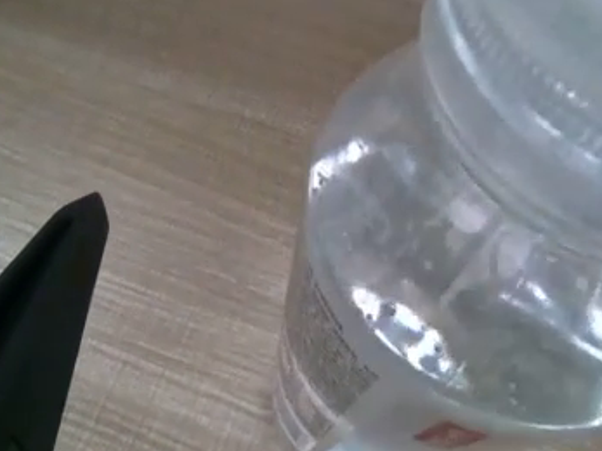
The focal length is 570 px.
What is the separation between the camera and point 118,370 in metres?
0.203

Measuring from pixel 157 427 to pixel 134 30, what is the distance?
177 millimetres

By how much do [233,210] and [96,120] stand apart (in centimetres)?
7.3

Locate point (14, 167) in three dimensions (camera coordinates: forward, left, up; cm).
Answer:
(23.1, 11.9, 2.4)

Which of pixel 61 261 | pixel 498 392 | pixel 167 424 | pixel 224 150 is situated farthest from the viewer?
pixel 224 150

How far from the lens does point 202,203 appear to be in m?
0.232

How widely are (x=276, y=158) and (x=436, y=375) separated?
0.178 meters

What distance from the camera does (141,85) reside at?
0.251 metres

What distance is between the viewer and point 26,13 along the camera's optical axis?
0.263 m

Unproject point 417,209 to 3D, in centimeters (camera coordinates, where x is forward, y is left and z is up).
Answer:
(7.0, -1.4, 0.2)

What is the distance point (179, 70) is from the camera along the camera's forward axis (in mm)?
256

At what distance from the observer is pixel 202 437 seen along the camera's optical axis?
19.9 centimetres

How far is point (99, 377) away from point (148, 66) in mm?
138

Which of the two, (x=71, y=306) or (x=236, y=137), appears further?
(x=236, y=137)

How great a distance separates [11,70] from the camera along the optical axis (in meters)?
0.251

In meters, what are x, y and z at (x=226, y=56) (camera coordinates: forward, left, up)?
(0.261, 0.035, 0.078)

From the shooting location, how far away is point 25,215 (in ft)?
0.730

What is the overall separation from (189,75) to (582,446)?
0.725ft

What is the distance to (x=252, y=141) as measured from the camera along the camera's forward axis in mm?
245

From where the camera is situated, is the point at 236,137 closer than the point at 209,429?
No

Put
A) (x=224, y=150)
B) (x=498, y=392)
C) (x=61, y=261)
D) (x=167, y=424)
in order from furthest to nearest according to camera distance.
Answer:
1. (x=224, y=150)
2. (x=167, y=424)
3. (x=61, y=261)
4. (x=498, y=392)

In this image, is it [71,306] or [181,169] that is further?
[181,169]

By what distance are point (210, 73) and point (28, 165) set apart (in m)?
0.088
